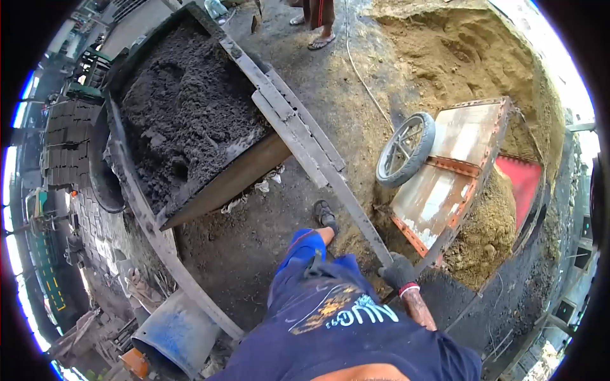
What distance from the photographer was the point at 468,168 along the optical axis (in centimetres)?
54.3

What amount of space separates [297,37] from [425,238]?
167.8 centimetres

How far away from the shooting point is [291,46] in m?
1.208

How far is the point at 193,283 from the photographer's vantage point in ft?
1.628

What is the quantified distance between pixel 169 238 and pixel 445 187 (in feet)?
6.193

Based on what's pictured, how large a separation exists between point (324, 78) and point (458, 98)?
1.121m

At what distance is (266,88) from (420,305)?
2.228 ft

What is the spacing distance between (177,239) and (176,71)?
1.351m

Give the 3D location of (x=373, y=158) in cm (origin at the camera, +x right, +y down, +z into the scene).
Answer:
(46.9, -30.1, 128.2)

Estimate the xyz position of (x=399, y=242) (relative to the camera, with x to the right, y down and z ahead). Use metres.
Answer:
(0.700, 0.305, 1.332)

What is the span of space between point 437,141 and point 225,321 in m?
1.217

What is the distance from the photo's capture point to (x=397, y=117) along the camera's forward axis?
1273 mm

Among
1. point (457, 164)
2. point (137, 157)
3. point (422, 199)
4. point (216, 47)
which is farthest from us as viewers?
point (422, 199)

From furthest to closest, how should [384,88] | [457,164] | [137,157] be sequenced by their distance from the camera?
1. [384,88]
2. [457,164]
3. [137,157]

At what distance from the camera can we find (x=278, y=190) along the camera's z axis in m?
1.327

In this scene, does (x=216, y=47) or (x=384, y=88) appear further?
(x=384, y=88)

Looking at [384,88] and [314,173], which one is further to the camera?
[384,88]

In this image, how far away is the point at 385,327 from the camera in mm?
198

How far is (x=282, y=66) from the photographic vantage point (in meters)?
1.238

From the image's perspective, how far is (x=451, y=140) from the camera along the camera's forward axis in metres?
0.708

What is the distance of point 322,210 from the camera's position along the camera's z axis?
4.161 ft

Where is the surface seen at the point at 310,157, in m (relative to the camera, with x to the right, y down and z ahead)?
(0.010, -0.104, 0.451)

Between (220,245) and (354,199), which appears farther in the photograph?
(220,245)
